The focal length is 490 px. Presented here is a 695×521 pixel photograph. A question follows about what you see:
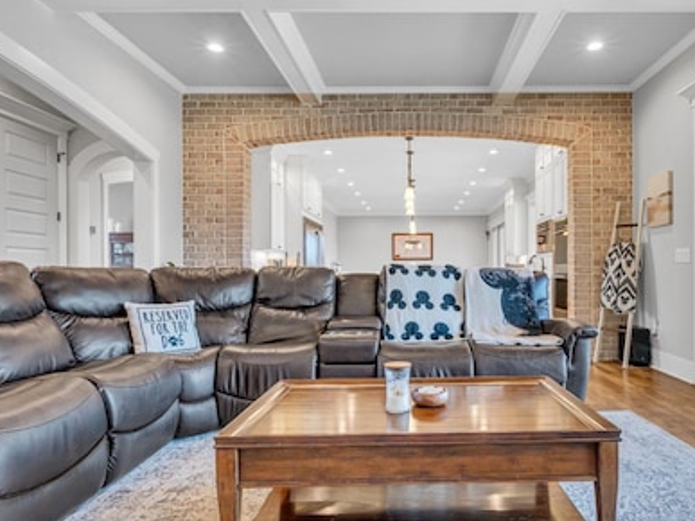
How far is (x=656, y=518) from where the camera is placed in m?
1.64

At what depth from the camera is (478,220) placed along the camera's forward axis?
1362 cm

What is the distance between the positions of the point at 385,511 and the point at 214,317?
83.5 inches

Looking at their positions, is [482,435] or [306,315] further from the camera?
[306,315]

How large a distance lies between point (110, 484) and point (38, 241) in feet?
12.6

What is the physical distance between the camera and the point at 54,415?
1813 millimetres

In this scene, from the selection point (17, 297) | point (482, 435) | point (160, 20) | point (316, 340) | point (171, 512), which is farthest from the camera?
point (160, 20)

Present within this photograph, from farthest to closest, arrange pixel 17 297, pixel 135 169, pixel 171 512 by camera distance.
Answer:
pixel 135 169 > pixel 17 297 > pixel 171 512

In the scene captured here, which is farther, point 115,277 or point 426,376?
point 115,277

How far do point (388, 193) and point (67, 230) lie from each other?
6574 mm

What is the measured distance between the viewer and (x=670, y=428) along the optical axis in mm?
2584

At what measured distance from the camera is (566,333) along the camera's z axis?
2.76 m

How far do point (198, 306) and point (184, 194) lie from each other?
7.24ft

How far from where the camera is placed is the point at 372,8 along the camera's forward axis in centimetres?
328

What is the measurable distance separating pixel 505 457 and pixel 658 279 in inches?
144

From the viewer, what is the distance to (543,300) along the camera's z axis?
3.24m

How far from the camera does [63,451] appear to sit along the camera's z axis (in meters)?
1.83

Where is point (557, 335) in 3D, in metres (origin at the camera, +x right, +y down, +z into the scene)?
(1.31, 0.46, 2.85)

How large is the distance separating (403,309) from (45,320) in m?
2.01

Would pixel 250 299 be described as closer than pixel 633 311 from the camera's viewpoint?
Yes

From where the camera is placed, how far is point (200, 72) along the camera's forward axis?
15.8 ft

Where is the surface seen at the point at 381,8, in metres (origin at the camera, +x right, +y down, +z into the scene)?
(0.25, -1.69, 3.27)

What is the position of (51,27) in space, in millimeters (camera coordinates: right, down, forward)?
(-1951, -1559, 3547)
